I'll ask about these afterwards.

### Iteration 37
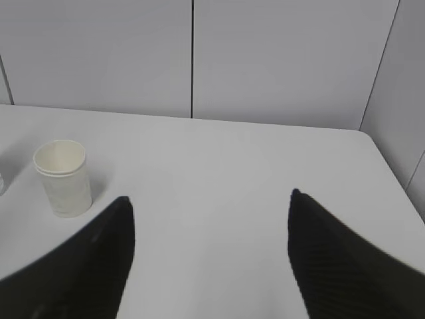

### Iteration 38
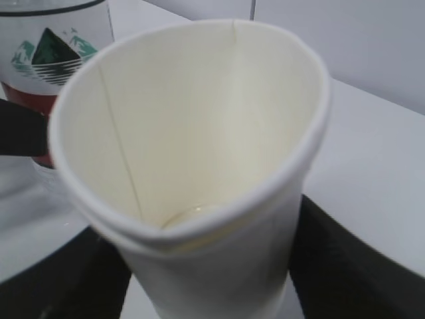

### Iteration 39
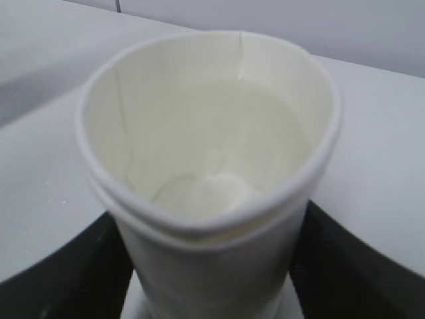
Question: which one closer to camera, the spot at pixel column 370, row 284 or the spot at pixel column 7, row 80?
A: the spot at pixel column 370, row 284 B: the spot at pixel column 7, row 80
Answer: A

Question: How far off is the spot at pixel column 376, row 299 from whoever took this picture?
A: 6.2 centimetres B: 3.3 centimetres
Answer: A

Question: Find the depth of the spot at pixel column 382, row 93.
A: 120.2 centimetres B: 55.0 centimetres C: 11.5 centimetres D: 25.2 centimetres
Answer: D

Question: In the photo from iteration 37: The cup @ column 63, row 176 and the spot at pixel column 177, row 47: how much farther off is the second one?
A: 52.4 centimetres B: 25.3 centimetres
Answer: B

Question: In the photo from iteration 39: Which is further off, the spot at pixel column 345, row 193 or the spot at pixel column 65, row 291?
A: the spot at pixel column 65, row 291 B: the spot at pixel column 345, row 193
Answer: B

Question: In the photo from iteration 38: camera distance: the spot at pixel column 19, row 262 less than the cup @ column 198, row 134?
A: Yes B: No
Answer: B

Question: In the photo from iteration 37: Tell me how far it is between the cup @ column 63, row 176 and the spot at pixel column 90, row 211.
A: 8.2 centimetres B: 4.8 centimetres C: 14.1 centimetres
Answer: A

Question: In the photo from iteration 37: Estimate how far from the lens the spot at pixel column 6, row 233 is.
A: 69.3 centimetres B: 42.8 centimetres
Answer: B

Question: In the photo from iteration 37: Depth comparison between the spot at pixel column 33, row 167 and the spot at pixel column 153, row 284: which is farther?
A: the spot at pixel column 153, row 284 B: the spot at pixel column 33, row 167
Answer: B

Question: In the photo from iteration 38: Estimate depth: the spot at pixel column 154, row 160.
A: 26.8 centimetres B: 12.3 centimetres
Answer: B

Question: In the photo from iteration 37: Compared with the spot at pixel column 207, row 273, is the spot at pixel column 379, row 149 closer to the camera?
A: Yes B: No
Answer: B

